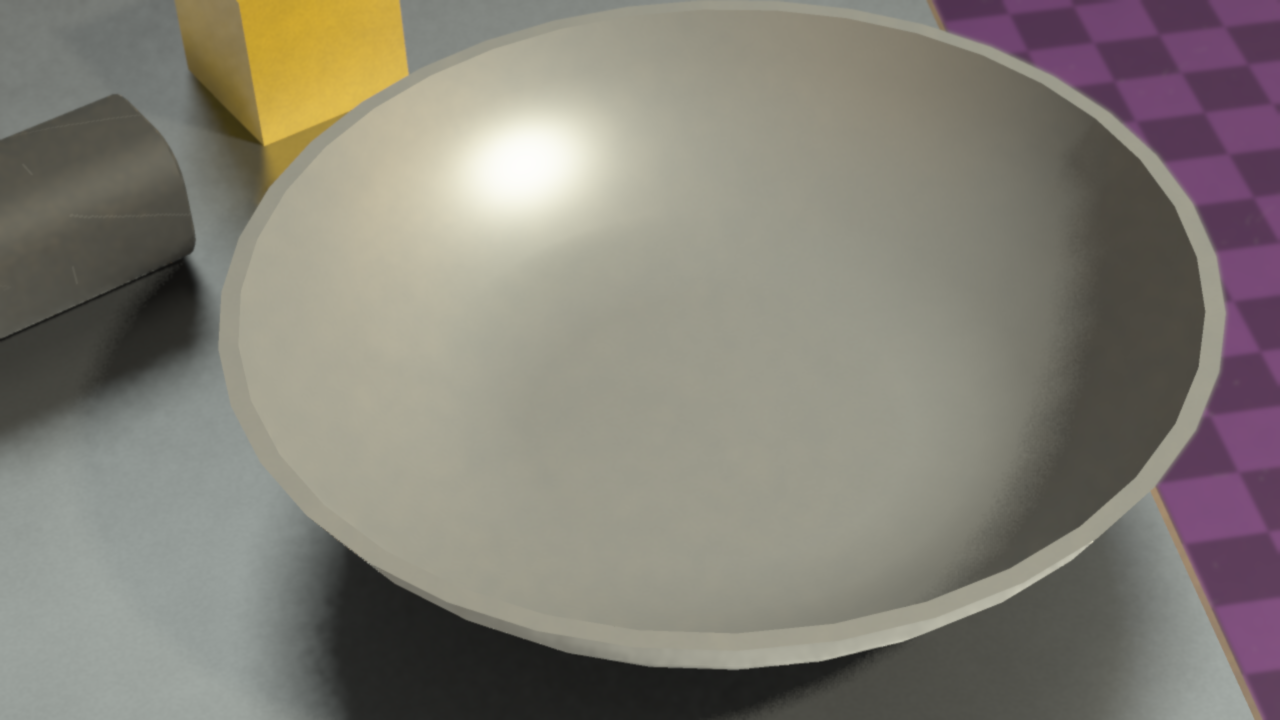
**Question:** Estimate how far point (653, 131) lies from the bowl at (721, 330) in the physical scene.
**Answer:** 4.2 cm.

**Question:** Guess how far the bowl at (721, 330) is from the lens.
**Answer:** 39.9 cm.

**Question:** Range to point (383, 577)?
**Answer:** 36.4 cm.

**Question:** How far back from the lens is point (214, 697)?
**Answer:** 34.8 cm.

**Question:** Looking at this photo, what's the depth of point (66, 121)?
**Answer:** 41.2 cm.

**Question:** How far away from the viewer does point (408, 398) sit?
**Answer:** 38.2 cm.

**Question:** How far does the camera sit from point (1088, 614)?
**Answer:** 35.3 cm.

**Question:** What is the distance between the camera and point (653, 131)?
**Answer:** 41.9 cm.

